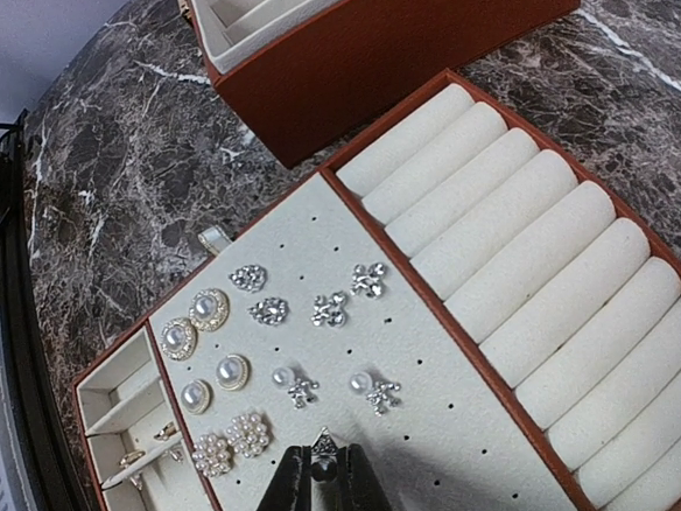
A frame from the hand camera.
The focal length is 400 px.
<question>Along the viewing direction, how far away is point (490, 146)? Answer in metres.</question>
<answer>Roughly 0.118 m.</answer>
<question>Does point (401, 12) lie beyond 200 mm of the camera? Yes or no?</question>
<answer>No.</answer>
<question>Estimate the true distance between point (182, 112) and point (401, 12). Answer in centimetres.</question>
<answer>Roughly 16.4 cm.</answer>
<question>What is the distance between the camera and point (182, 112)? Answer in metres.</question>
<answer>Roughly 0.235 m.</answer>
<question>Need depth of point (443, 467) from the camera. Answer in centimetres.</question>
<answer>Roughly 8.9 cm.</answer>
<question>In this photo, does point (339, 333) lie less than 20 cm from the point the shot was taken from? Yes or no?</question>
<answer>Yes.</answer>
